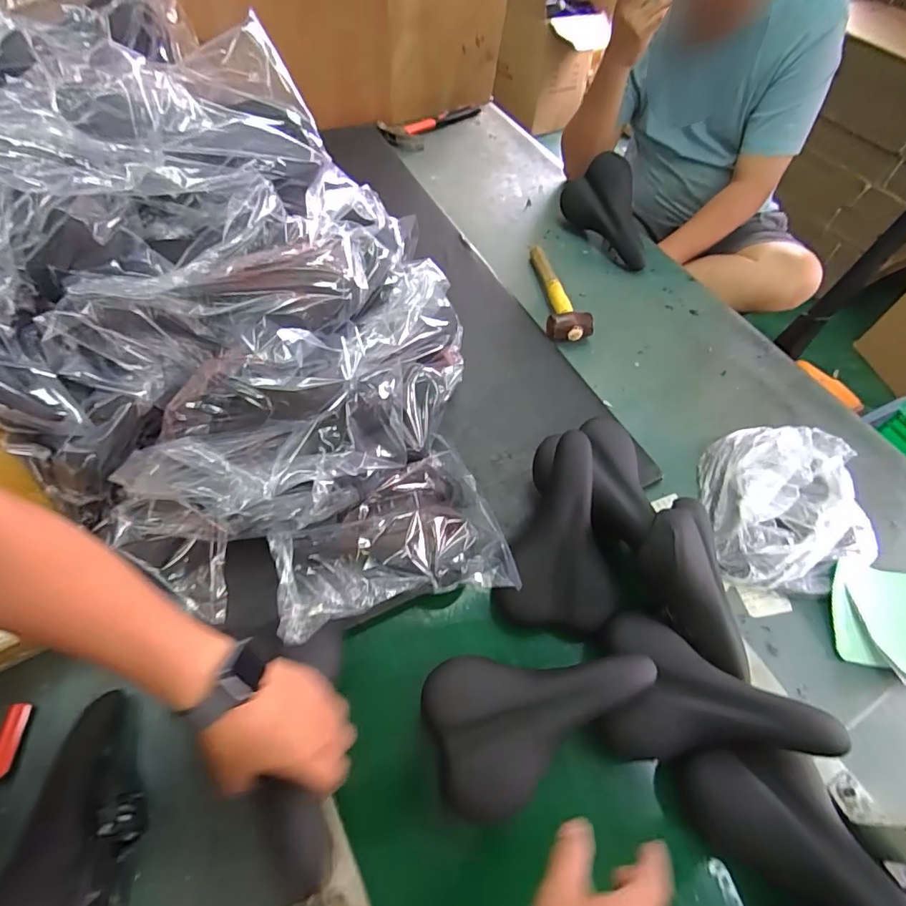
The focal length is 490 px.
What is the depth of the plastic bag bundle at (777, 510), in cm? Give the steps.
Edges: (705, 510), (864, 511)
True span ≈ 24.6 cm
Span in pixels = √((864 − 705)² + (511 − 510)²) = 159 px
Depth = focal length × true span / span in pixels = 490 × 24.6 / 159 = 75.8 cm
